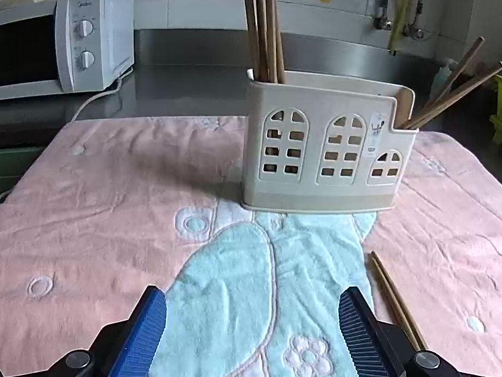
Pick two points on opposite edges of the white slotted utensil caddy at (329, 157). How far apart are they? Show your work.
True span ≈ 15.8 cm
Opposite edges: (326, 212), (334, 75)
Apparent span = √((334 − 326)² + (212 − 75)²) = 137 px
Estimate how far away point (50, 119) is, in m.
0.608
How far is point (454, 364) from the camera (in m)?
0.227
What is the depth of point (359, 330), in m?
0.094
